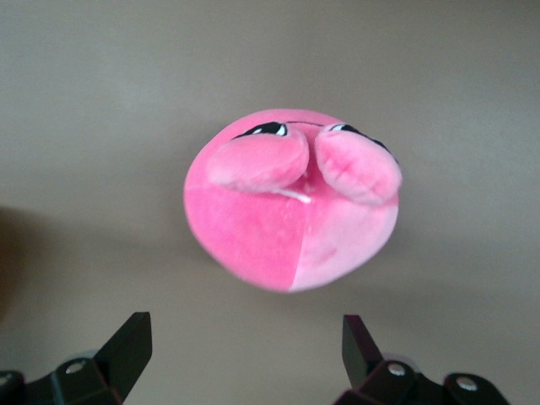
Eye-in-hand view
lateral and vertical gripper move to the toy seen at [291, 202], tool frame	right: 2.5 cm / up: 5.3 cm
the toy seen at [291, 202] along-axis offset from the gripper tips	6.6 cm
